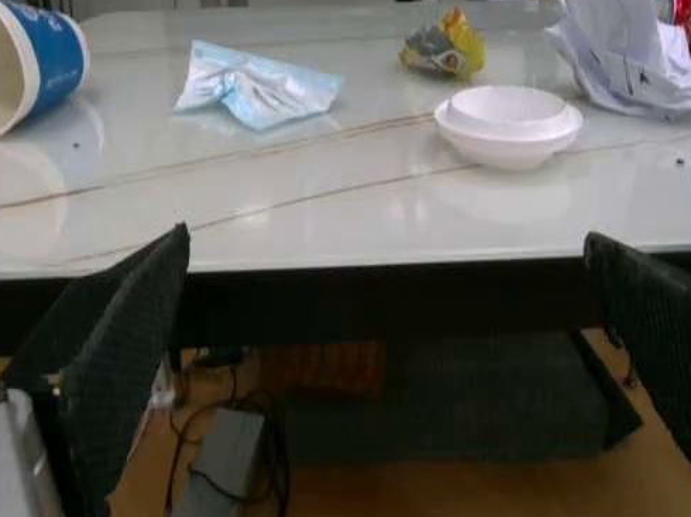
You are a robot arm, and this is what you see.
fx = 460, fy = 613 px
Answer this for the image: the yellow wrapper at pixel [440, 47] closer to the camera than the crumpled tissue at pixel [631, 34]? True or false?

false

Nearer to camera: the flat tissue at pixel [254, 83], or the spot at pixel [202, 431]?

the flat tissue at pixel [254, 83]

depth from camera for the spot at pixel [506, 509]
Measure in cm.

103.3 cm

